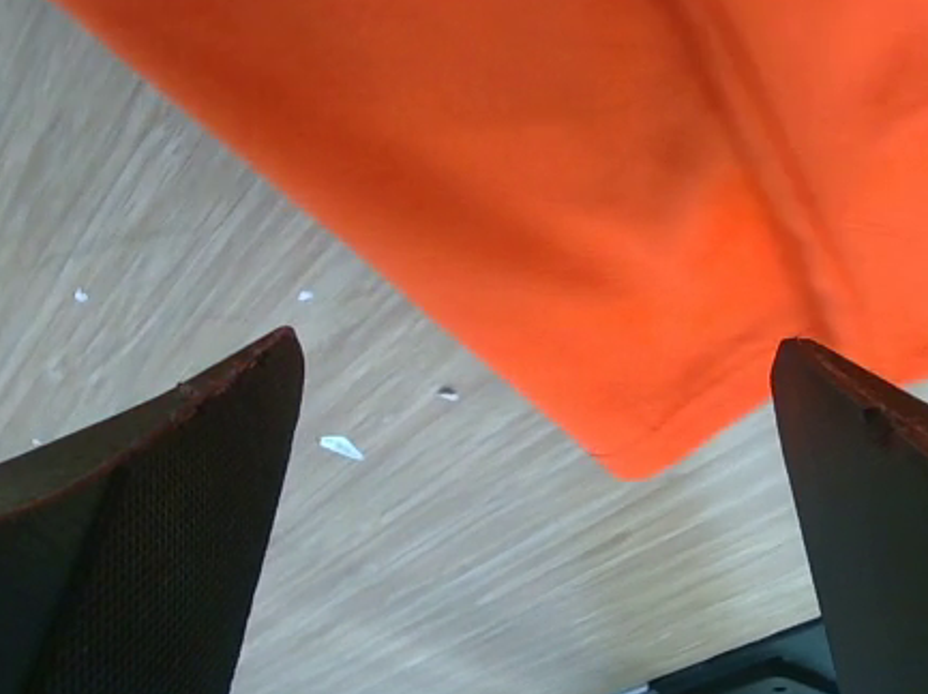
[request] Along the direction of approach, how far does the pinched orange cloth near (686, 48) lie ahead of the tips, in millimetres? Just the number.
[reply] 56
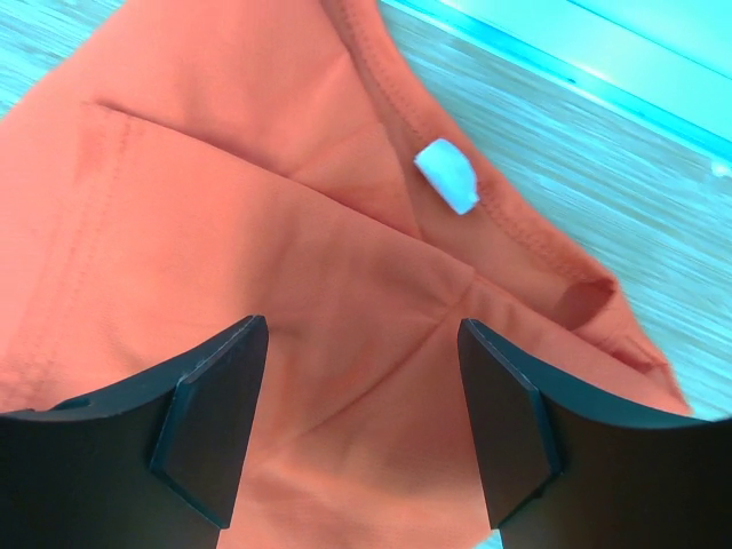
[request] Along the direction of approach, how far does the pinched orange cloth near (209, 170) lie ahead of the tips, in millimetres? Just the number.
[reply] 44
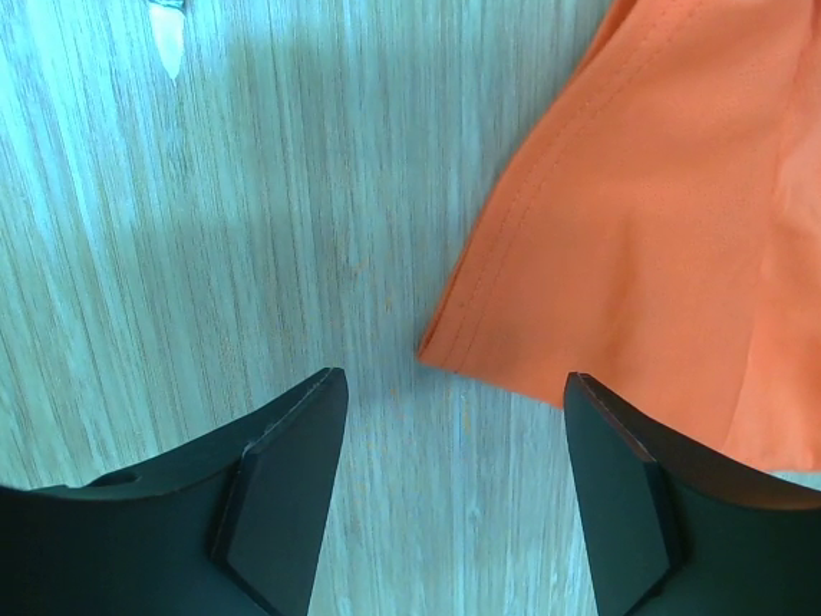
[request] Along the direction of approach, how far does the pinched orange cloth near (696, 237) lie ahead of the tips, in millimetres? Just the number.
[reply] 67
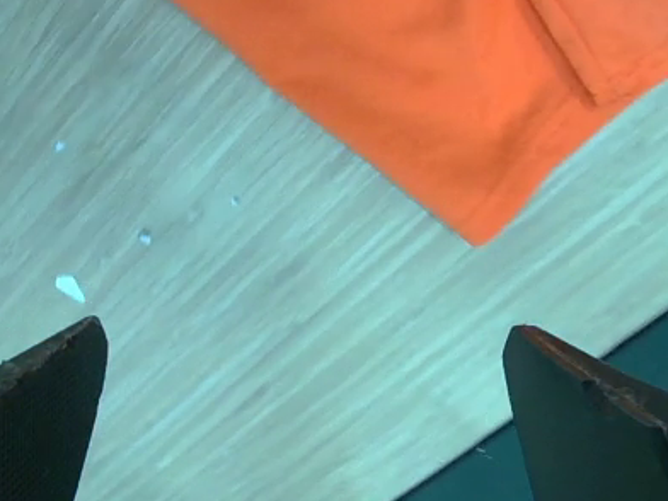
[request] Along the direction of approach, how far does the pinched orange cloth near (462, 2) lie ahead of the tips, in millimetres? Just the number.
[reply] 156
